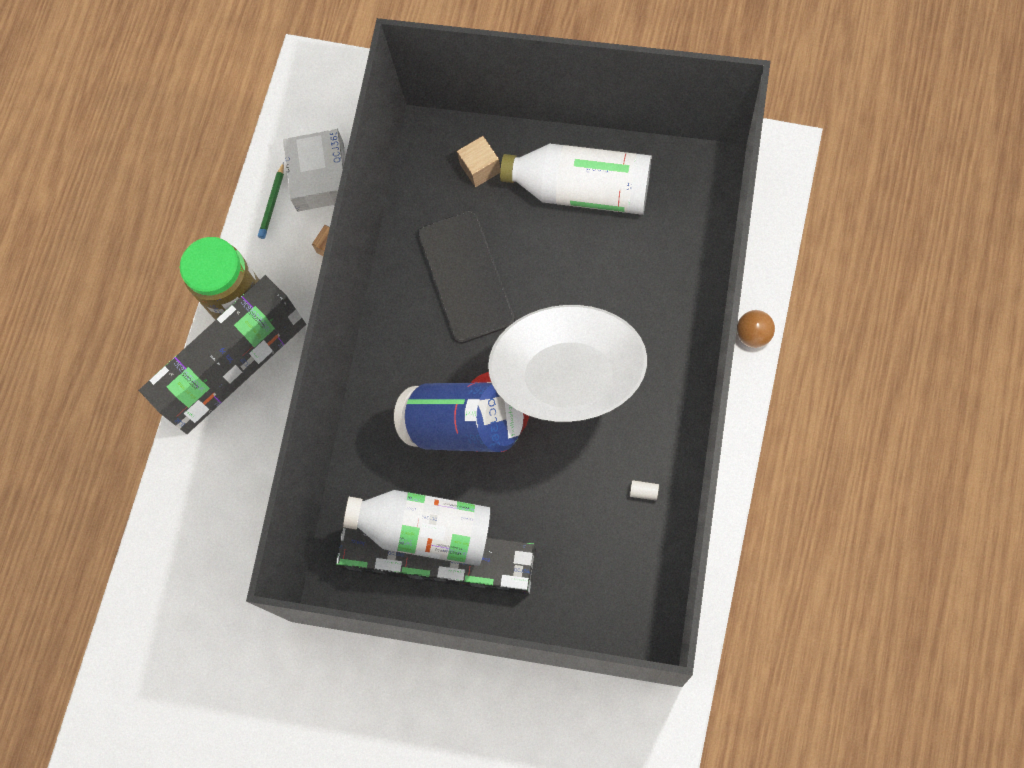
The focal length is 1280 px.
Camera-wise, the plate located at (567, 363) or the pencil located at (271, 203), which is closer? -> The plate
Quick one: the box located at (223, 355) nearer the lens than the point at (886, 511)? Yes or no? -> Yes
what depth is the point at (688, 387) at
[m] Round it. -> 1.3 m
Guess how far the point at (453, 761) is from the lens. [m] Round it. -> 1.3 m
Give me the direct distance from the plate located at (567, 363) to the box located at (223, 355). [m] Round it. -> 0.4 m
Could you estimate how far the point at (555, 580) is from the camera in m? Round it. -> 1.3 m
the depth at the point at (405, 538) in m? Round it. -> 1.2 m
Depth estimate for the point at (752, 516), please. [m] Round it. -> 1.9 m
